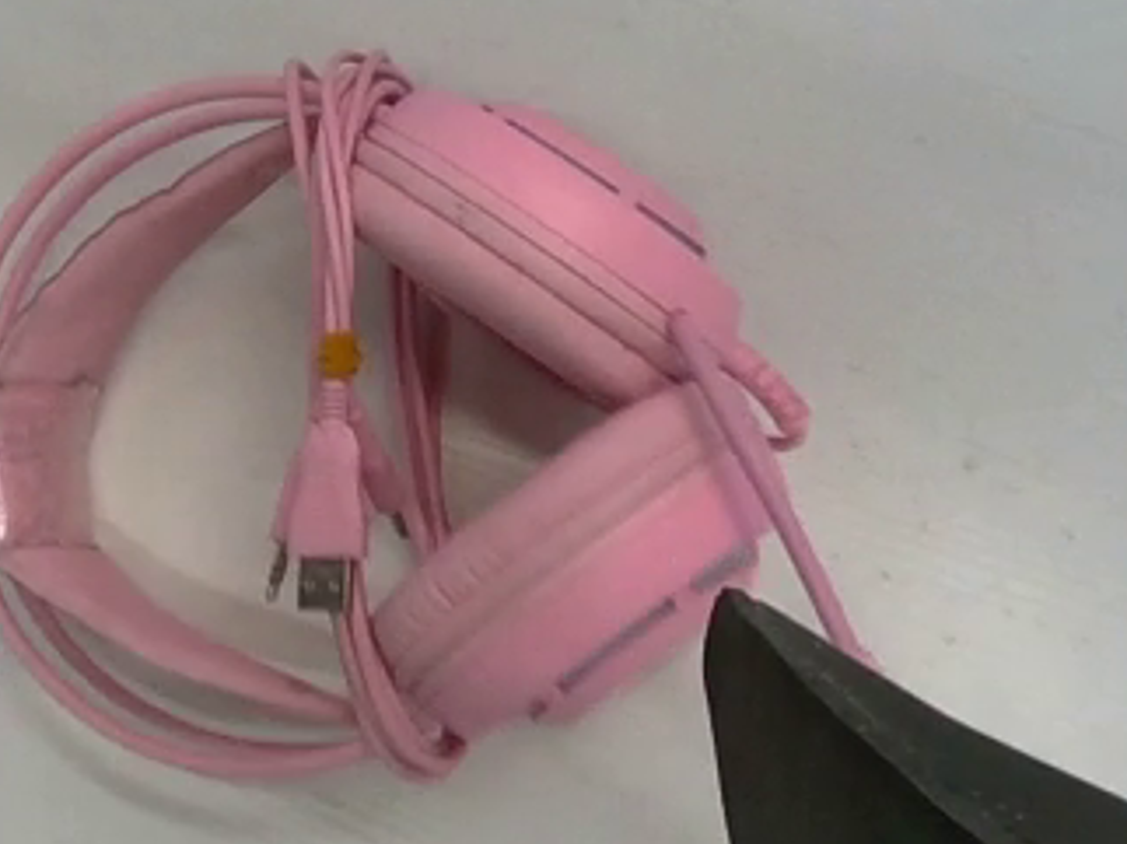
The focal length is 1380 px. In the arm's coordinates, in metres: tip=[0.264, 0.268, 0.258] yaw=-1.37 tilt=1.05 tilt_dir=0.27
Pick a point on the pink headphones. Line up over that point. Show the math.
Pink headphones: at (554, 597)
Going straight down, the gripper lands at: (458, 662)
Gap right in the picture ~ 0.021 m
Gap up in the picture ~ 0.014 m
Picture right, in the arm's axes = (cos(yaw), sin(yaw)) = (cos(-1.37), sin(-1.37)) = (0.199, -0.980)
Picture up, in the arm's axes = (-sin(yaw), cos(yaw)) = (0.980, 0.199)
Move = gap right * picture right + gap up * picture up = 0.021 * (0.199, -0.980) + 0.014 * (0.980, 0.199) = (0.018, -0.018) m
Goal = tip + move = (0.264, 0.268) + (0.018, -0.018) = (0.282, 0.250) m
Distance to move = sqrt(0.018**2 + (-0.018)**2) = 0.025 m
Lined up already (within 0.02 m)? 0.025 >= 0.02, so no
